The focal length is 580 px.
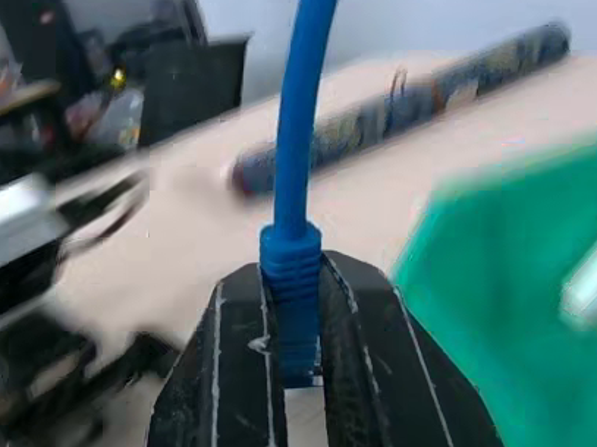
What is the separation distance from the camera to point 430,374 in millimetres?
68

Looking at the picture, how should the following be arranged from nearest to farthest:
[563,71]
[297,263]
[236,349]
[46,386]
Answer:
[236,349], [297,263], [46,386], [563,71]

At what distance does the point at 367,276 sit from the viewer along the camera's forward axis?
3.27 inches

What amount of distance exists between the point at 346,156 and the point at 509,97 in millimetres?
165

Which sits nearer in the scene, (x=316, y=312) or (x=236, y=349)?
(x=236, y=349)

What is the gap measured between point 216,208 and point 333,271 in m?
0.411

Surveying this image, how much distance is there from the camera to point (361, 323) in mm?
73

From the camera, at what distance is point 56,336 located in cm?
21.9

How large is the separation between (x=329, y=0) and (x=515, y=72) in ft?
1.793

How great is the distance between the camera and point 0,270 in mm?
196

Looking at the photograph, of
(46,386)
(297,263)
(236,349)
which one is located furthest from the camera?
(46,386)

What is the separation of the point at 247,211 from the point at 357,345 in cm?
40.3

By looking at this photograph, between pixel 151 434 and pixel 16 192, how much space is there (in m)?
0.173

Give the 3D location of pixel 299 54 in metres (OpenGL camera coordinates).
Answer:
(0.000, 0.023, -0.078)

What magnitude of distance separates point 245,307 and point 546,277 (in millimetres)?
219

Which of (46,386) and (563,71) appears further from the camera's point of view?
(563,71)

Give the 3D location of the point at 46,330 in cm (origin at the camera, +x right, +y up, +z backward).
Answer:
(-10.1, -4.3, -22.3)

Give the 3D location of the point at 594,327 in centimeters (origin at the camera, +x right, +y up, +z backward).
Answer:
(11.9, -4.2, -24.7)

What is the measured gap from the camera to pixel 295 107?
8.2 centimetres

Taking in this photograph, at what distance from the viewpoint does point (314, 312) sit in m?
0.093

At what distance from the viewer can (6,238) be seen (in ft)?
0.650

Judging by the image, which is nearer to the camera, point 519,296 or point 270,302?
point 270,302

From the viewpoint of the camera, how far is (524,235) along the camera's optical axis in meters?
0.257
